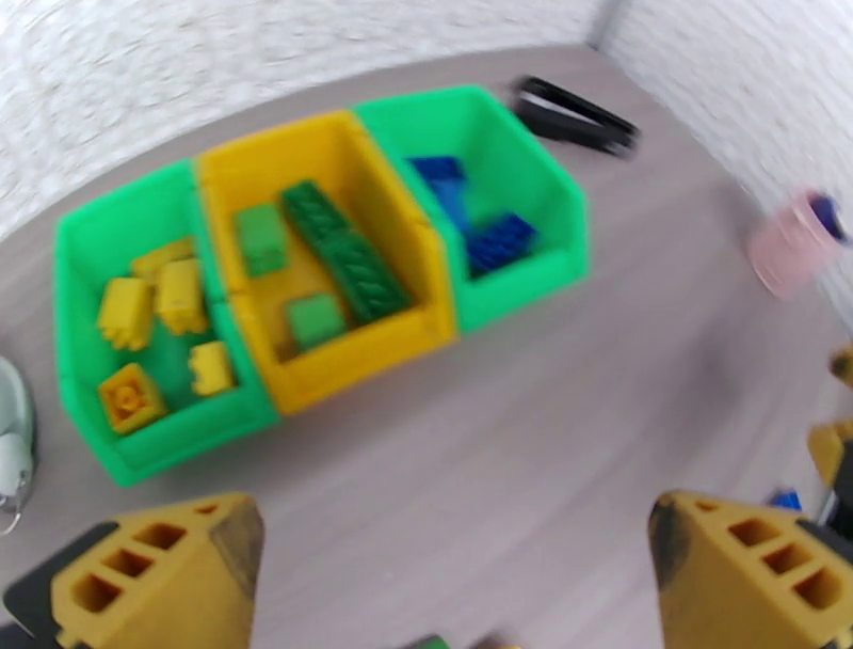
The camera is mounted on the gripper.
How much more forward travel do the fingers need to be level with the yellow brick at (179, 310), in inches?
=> 6.5 in
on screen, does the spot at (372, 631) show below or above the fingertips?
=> Below
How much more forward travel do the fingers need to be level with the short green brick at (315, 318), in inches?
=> 7.5 in
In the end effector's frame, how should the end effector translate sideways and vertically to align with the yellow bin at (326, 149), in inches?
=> Left 3.6 in / up 1.8 in
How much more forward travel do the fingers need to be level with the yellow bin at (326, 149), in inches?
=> 10.9 in
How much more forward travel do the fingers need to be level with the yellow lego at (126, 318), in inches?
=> 5.9 in
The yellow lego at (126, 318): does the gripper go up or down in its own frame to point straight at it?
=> Down
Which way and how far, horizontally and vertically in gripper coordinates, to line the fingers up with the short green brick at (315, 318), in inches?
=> Left 3.4 in / down 2.0 in
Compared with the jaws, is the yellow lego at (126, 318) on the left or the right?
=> Left
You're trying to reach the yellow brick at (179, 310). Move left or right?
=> Left
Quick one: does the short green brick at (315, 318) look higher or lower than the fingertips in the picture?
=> Higher
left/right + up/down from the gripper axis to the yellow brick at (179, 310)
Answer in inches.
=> Left 6.9 in / down 1.2 in
